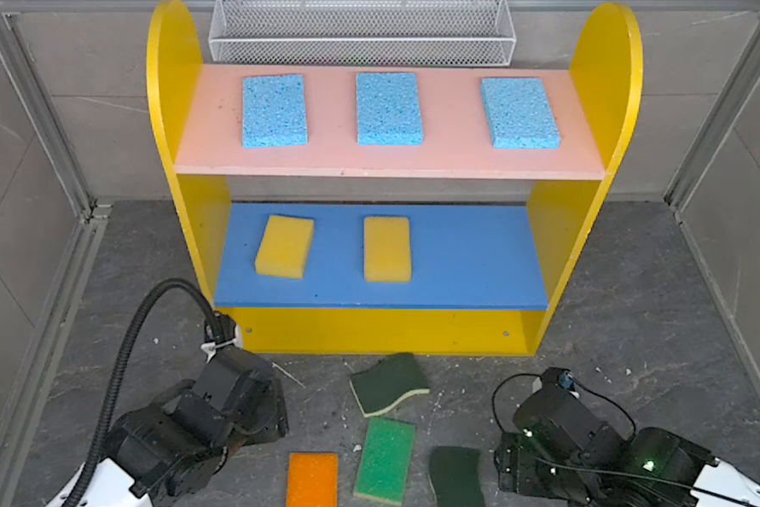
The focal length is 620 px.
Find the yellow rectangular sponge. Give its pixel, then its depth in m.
(387, 244), 0.949 m
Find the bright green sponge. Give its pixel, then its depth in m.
(382, 471), 0.871 m
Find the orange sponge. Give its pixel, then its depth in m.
(311, 483), 0.862 m
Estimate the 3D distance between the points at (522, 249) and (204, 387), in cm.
56.8
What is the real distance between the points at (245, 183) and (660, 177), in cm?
83.3
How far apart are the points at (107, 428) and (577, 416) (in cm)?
43.0
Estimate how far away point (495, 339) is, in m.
1.01
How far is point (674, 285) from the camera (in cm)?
111.0
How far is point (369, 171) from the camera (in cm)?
70.5
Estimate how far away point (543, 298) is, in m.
0.90
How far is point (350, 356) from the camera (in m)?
1.00
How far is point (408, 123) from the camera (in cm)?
72.6
